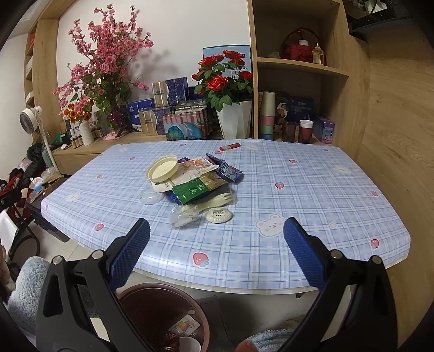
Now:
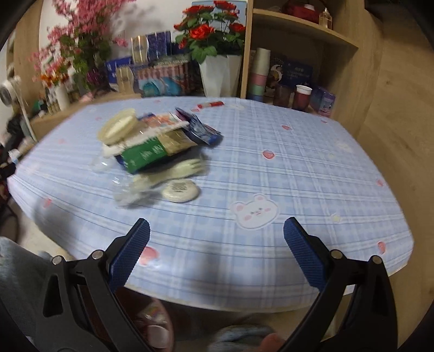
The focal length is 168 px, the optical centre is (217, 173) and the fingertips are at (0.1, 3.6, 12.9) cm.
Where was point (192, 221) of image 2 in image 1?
[229, 234]
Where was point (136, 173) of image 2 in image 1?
[185, 204]
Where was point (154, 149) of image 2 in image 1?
[199, 186]
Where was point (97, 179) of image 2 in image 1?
[147, 209]
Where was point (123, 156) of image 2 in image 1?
[173, 191]
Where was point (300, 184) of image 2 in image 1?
[304, 204]
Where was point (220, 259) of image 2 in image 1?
[251, 257]
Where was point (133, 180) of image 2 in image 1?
[182, 209]
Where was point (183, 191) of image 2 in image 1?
[221, 215]
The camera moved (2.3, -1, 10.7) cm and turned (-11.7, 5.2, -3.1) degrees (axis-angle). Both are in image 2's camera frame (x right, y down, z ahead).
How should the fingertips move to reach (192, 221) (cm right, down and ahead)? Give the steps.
Same point in image 1: (229, 234)
Lens distortion: too large to triangulate
Depth ≈ 21.0 cm
Right of the camera ≈ -3.2 cm
Down from the camera ≈ 6.2 cm
From the fingertips = (right, down, depth) - fingertips = (-3.2, 6.2, 21.0) - (0.1, 3.6, 12.9) = (-3.3, 2.6, 8.1) cm
Between the fingers? no
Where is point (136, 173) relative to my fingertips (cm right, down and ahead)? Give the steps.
Same point in image 1: (185, 204)
Lens distortion: too large to triangulate
Depth ≈ 24.2 cm
Right of the camera ≈ -12.7 cm
Down from the camera ≈ -0.1 cm
From the fingertips = (right, down, depth) - fingertips = (-12.7, -0.1, 24.2) - (0.1, 3.6, 12.9) = (-12.8, -3.7, 11.3) cm
Between the fingers? no
